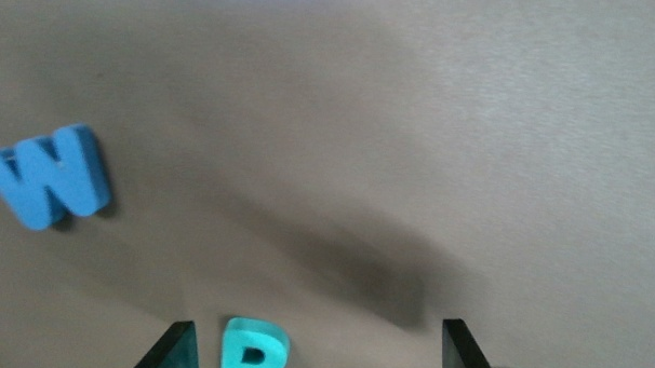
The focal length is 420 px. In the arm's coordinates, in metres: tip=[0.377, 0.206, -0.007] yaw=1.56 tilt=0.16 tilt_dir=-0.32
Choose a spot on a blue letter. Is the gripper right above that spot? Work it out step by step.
Blue letter: pixel (54, 175)
Going straight down, the gripper lands at: (320, 326)
Offset right in the picture: about -0.091 m
Offset up in the picture: about 0.063 m
Picture right, in the arm's axes = (cos(yaw), sin(yaw)) = (cos(1.56), sin(1.56)) = (0.011, 1.000)
Picture up, in the arm's axes = (-sin(yaw), cos(yaw)) = (-1.000, 0.011)
Move = offset right * picture right + offset up * picture up = -0.091 * (0.011, 1.000) + 0.063 * (-1.000, 0.011) = (-0.064, -0.090) m
New position = tip + move = (0.377, 0.206) + (-0.064, -0.090) = (0.313, 0.116) m
Length of the move = sqrt((-0.064)^2 + (-0.090)^2) = 0.110 m
Lined up (within 0.02 m)? 0.110 >= 0.02, so no
